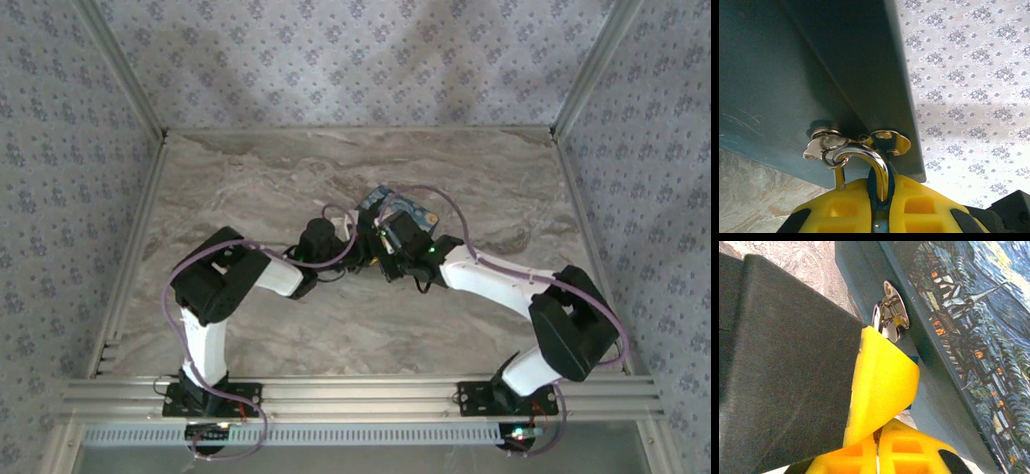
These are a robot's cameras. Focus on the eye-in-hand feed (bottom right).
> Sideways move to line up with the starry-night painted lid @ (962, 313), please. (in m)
Roughly 0.041 meters to the right for the starry-night painted lid @ (962, 313).
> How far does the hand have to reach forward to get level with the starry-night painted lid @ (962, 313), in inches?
Roughly 0.9 inches ahead of the tips.
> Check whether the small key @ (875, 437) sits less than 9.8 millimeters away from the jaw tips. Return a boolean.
false
